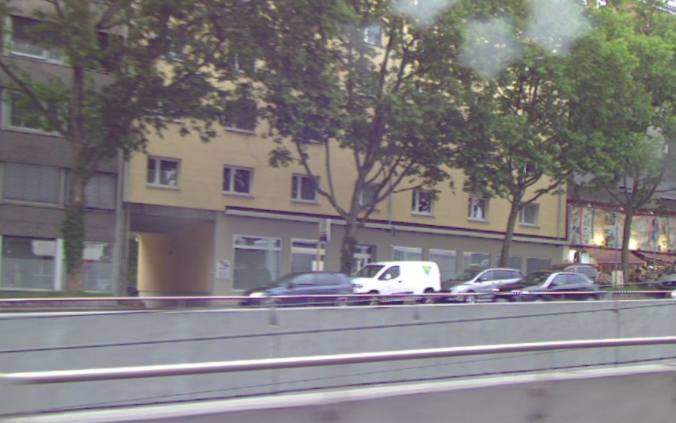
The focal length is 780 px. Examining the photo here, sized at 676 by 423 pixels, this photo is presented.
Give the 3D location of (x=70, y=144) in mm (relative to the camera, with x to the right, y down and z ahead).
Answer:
(-9757, -2342, 28292)

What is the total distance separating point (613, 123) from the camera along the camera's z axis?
38650 mm

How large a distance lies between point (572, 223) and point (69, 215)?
32.9 metres

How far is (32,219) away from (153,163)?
6.04 meters

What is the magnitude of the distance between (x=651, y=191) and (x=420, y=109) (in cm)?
1953

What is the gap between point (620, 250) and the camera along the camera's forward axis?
45559 mm

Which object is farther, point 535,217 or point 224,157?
point 535,217

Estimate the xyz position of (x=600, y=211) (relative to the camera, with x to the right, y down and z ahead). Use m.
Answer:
(16.99, 0.03, 51.51)

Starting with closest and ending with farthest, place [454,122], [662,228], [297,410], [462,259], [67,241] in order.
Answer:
[297,410] → [67,241] → [454,122] → [462,259] → [662,228]

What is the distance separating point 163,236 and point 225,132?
8.52m

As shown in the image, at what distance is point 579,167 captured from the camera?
41.7 meters

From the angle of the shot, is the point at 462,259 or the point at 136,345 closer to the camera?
the point at 136,345

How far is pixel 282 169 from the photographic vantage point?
39262 mm

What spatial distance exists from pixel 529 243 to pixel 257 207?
740 inches

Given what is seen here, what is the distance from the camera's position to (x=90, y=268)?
113 feet

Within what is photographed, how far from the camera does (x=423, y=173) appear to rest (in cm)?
3904

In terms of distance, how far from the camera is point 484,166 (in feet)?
125

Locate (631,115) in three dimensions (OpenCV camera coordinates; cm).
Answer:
(1514, -471, 4145)

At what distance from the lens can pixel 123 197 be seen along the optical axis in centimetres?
3515

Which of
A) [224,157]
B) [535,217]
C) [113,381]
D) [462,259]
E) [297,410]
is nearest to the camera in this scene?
[113,381]

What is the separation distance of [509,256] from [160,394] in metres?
37.1

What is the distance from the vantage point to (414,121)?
105 ft

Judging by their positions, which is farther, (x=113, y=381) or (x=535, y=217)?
(x=535, y=217)
